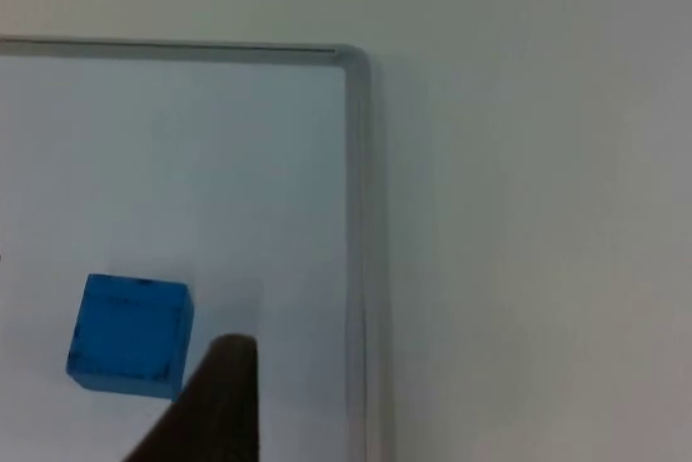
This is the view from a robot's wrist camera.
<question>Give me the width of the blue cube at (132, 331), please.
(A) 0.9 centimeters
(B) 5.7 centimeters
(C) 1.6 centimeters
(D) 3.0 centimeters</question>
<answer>(B) 5.7 centimeters</answer>
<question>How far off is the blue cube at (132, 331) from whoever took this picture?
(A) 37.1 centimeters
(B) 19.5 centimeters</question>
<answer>(A) 37.1 centimeters</answer>
